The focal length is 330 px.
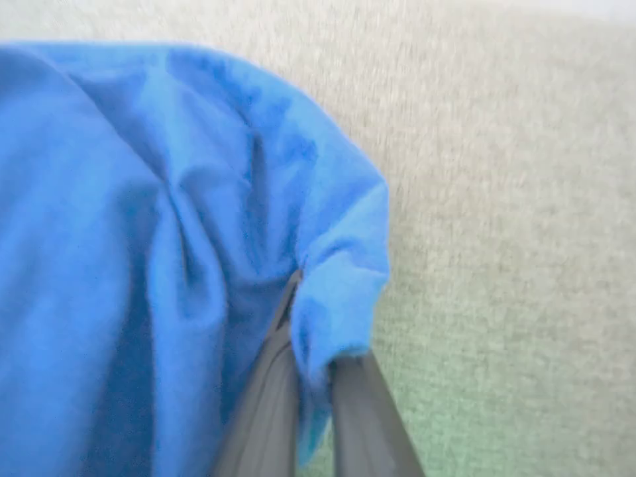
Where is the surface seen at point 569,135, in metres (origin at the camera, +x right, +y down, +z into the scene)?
(0.106, -0.043, 0.136)

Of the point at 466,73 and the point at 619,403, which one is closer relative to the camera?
the point at 619,403

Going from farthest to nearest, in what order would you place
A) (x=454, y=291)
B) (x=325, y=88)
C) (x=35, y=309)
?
(x=325, y=88), (x=454, y=291), (x=35, y=309)

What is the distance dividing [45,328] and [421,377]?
4.23 inches

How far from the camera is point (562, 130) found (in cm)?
13.7

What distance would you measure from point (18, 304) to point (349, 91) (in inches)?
5.45

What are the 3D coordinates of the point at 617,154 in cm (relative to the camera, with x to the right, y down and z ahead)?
(12.4, -3.5, 13.4)

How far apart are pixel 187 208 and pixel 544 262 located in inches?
4.80

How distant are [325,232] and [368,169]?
0.03 metres

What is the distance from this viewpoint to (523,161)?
13.1cm

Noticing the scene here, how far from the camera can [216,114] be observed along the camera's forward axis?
0.12 m

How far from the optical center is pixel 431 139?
13.4 centimetres

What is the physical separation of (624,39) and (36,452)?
0.945 ft

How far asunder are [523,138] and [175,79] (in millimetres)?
138

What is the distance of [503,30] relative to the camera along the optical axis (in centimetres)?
16.2

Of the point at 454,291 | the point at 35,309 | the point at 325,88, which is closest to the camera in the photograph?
the point at 35,309

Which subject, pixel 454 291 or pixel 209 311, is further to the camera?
pixel 454 291

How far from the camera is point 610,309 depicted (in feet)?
0.36

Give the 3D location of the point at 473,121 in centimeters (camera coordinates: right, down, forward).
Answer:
(6.5, -4.9, 13.8)

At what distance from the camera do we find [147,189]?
0.10m

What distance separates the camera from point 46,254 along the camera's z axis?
0.291ft

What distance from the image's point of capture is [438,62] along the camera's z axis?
15.2cm

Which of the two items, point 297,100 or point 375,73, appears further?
point 375,73
